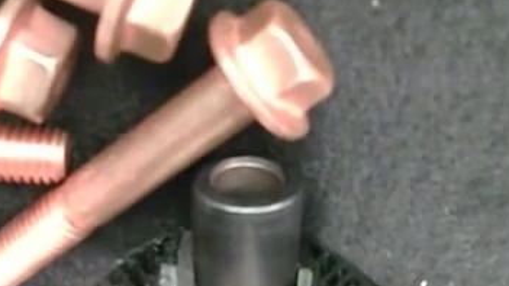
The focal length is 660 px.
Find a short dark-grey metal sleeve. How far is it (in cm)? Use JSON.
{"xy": [245, 199], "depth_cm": 10.6}
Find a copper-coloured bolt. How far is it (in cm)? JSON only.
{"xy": [274, 73], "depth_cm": 9.6}
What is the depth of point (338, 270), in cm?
11.4
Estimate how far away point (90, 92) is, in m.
0.115
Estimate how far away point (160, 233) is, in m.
0.130
